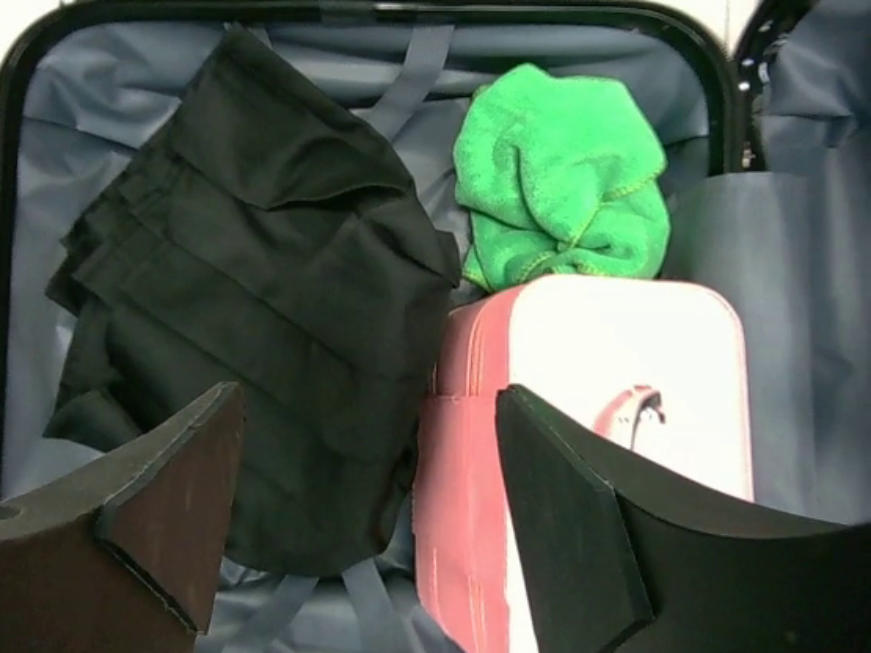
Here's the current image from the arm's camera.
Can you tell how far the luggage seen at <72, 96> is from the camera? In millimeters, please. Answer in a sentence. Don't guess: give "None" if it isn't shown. The distance between the camera and the luggage seen at <72, 96> comes out to 385 mm.
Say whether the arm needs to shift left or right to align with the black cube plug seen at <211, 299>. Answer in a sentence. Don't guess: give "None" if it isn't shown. None
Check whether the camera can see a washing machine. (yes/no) No.
